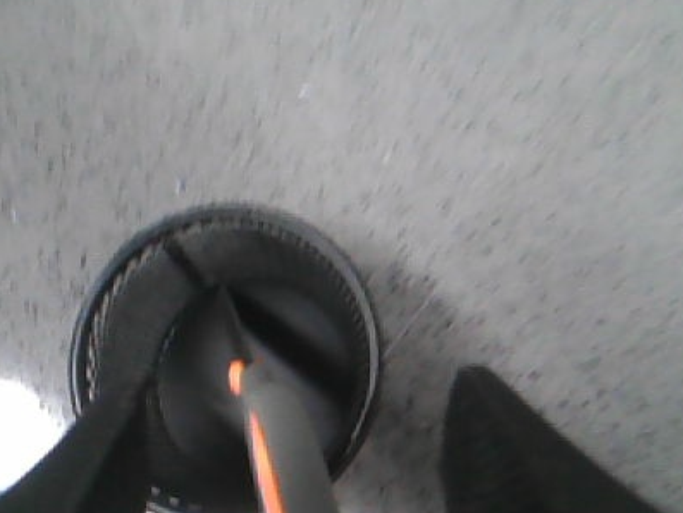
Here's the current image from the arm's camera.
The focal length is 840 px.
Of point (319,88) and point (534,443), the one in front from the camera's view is point (534,443).
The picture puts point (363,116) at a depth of 14.0 inches.
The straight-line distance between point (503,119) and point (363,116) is 2.3 inches.
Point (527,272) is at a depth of 13.4 inches.
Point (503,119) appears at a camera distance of 14.0 inches.
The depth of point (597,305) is 13.4 inches.
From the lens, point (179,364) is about 12.9 inches away.
